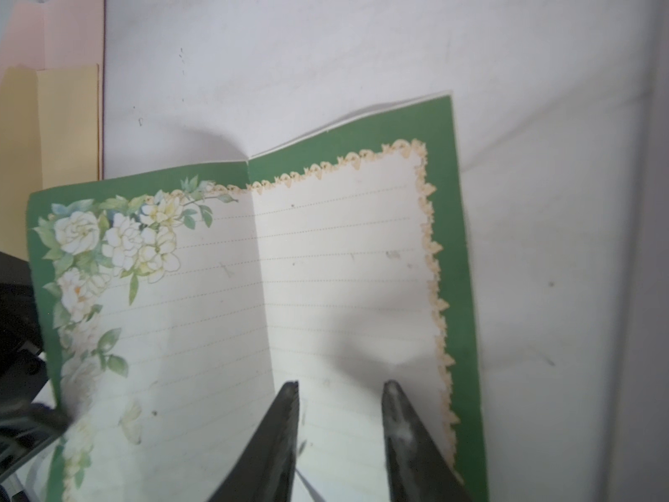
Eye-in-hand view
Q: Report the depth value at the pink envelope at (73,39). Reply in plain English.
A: It's 19.9 cm away.
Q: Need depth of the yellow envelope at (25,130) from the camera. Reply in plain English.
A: Depth: 23.3 cm.
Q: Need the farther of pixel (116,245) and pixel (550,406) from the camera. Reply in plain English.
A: Pixel (116,245), I'd say.
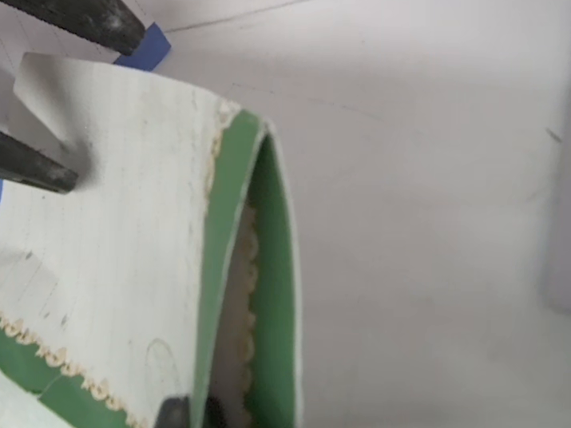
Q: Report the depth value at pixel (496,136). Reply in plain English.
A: It's 14.1 cm away.
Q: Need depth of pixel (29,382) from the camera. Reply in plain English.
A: Depth: 14.6 cm.
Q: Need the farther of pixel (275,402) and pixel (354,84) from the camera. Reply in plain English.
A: Pixel (354,84), I'd say.
